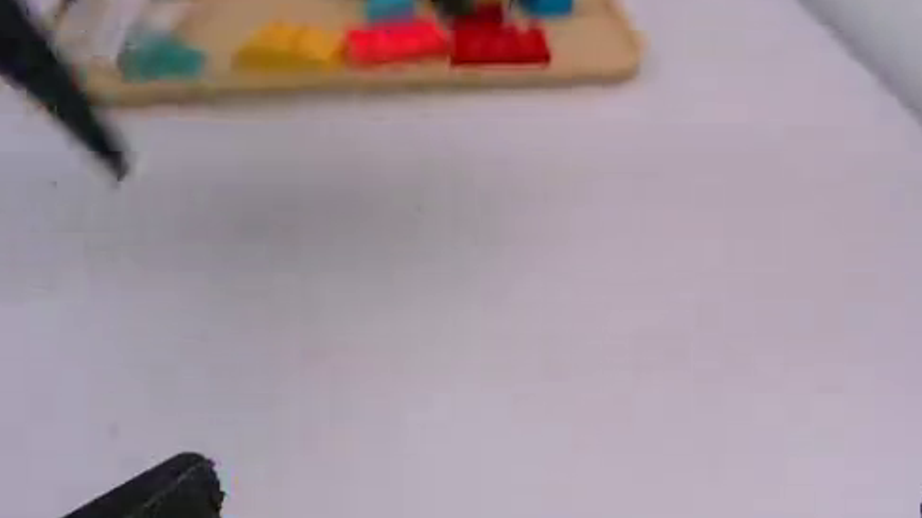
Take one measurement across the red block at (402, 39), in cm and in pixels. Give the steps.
True span ≈ 6.5 cm
Opposite edges: (346, 49), (445, 33)
Span in pixels = √((445 − 346)² + (49 − 33)²) = 100 px
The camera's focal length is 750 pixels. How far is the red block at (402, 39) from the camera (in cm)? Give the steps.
Depth = focal length × true span / span in pixels = 750 × 6.5 / 100 = 48.8 cm
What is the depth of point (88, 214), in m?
0.363
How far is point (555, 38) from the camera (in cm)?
53.3
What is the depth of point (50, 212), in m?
0.362
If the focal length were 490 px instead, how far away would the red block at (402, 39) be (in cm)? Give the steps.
Depth = focal length × true span / span in pixels = 490 × 6.5 / 100 = 31.9 cm
